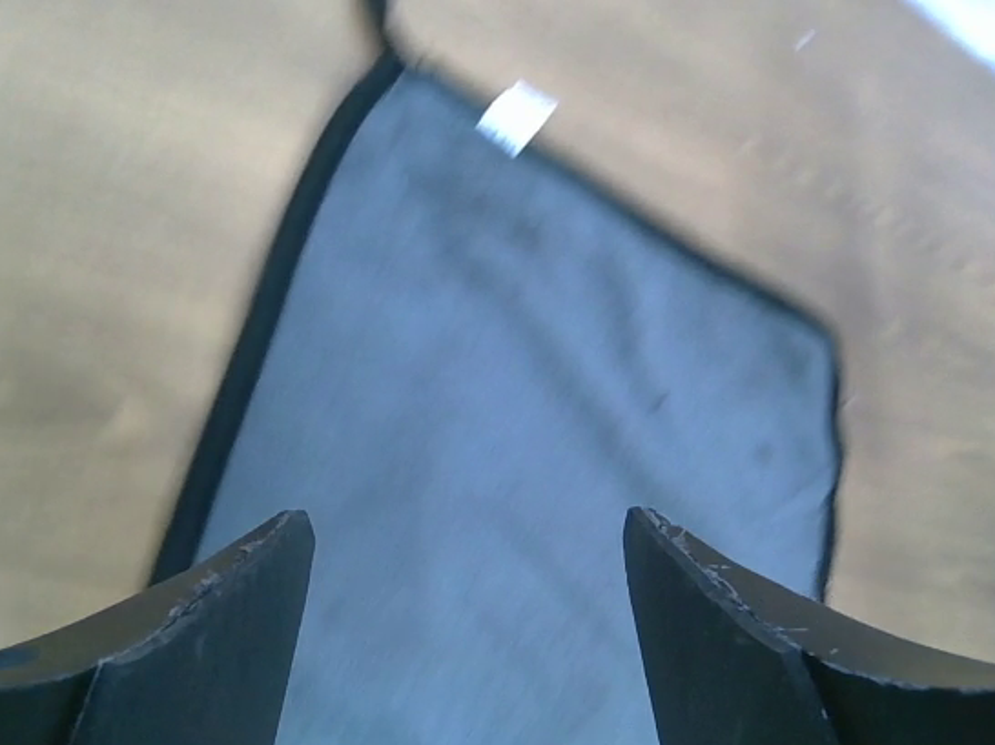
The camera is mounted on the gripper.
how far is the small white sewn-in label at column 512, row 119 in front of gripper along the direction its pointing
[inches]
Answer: roughly 8.5 inches
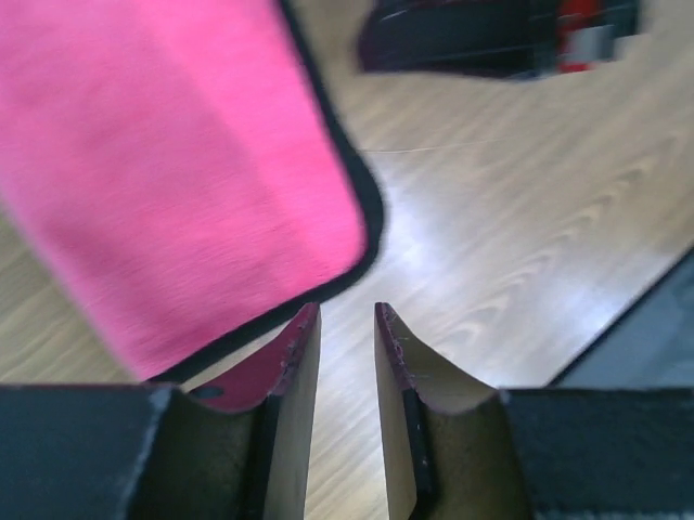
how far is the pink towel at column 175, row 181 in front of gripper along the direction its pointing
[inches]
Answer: roughly 2.6 inches
